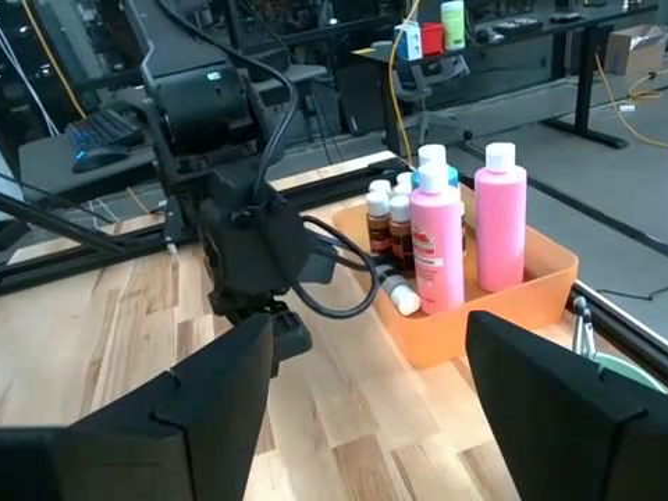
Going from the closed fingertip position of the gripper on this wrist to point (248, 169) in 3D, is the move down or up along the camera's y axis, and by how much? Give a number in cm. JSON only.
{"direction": "up", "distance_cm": 7.3}

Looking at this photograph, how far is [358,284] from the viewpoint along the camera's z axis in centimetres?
56.9

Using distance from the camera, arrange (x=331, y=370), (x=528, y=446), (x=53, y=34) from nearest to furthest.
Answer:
(x=528, y=446), (x=331, y=370), (x=53, y=34)

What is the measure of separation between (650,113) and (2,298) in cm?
387.2

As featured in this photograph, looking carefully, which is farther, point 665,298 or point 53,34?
point 53,34

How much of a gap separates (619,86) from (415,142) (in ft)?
6.17

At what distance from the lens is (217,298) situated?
0.39 metres

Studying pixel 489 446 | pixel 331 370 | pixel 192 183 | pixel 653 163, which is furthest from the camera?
pixel 653 163

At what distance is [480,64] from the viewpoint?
3.85 meters

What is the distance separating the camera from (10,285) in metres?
0.70

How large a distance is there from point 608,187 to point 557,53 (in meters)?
2.25

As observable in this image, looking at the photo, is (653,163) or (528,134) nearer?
(653,163)

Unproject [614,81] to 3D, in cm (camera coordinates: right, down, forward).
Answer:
(236.6, -142.9, 376.3)

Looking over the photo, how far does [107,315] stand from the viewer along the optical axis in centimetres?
60.3

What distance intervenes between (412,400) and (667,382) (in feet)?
0.69

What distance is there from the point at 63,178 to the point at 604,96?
3921mm

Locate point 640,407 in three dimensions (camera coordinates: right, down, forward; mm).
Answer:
(42, 21, 61)

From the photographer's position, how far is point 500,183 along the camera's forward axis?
1.438 feet

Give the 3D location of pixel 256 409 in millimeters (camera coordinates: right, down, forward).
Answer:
(-15, 32, 90)

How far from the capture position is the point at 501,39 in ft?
7.72

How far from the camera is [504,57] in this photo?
391.2 cm

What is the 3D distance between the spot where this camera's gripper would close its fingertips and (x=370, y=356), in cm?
35.9

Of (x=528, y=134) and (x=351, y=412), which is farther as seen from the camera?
(x=528, y=134)

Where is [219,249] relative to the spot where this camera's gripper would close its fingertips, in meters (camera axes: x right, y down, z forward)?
(-0.082, -0.019, 0.172)

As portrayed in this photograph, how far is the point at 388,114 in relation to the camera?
259.1 cm

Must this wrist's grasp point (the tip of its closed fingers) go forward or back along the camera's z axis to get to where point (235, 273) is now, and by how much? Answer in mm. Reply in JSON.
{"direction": "forward", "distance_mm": 179}

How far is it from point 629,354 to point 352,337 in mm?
259
